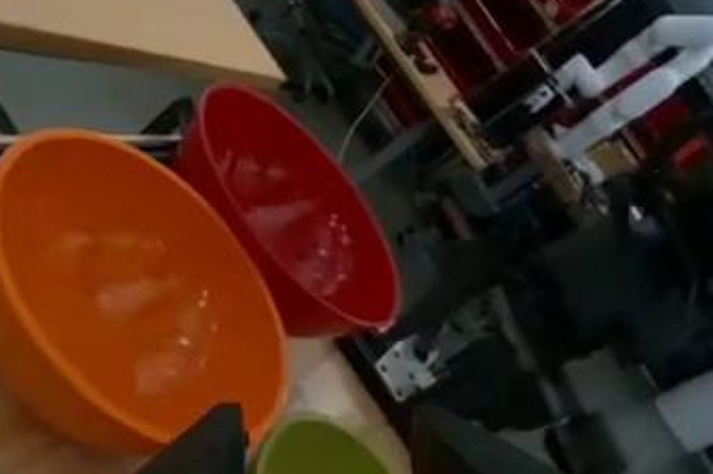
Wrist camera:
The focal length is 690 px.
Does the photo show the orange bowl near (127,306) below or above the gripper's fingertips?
The orange bowl near (127,306) appears above the gripper's fingertips in the photo.
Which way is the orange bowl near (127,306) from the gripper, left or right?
Left, I think.
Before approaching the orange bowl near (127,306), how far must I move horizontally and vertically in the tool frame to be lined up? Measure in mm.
Go 117 mm left and 96 mm down.
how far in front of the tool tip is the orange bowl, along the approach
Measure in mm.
355 mm or so.
